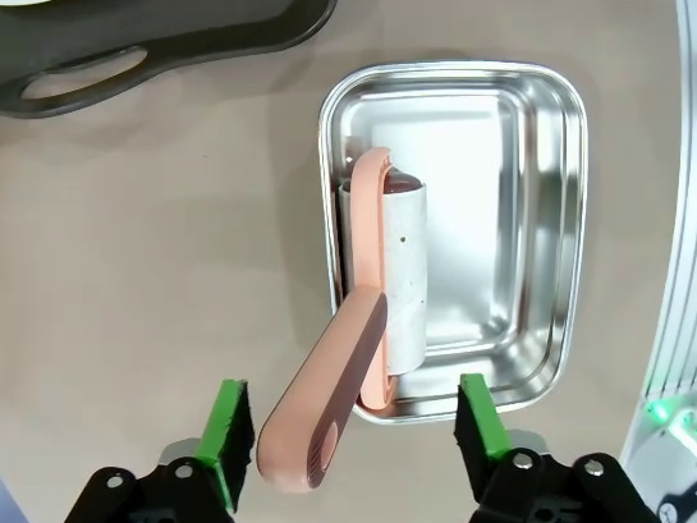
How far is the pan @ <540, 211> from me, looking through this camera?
24.6cm
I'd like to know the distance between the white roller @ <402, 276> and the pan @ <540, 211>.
9.2cm
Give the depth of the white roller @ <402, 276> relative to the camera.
22.5cm
